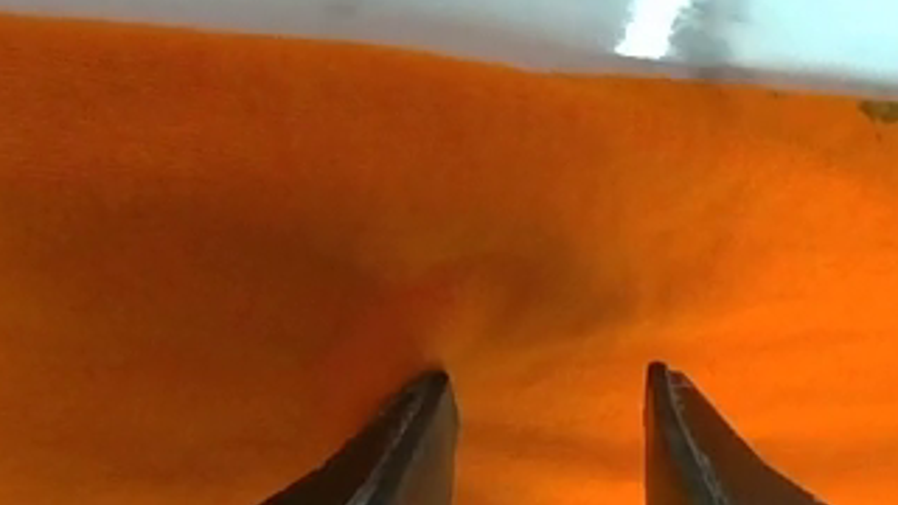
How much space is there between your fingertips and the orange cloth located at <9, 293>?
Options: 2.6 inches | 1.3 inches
2.6 inches
